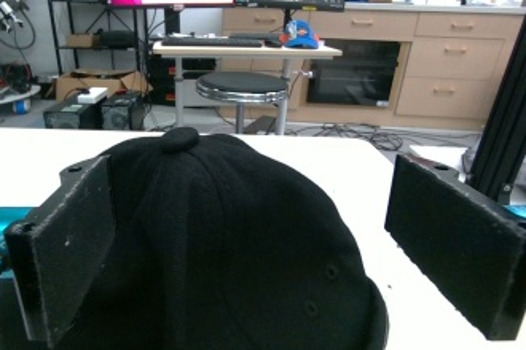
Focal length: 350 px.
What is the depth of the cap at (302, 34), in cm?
159.6
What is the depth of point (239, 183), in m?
0.138
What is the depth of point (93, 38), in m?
3.091
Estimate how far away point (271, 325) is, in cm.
13.9
